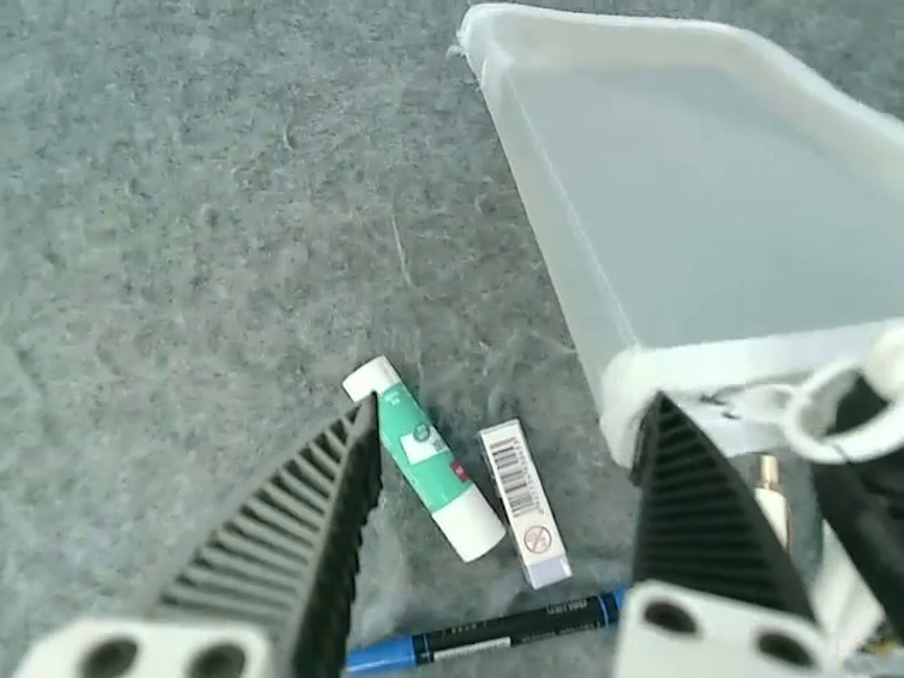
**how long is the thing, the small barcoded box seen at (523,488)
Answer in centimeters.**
About 6.1 cm, I think.

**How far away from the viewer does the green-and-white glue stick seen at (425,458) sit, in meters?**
Estimated at 0.237 m.

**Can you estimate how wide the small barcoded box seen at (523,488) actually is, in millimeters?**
16 mm wide.

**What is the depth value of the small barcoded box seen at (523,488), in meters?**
0.241 m or so.

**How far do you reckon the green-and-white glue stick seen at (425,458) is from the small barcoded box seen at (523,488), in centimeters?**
They're about 3.9 cm apart.

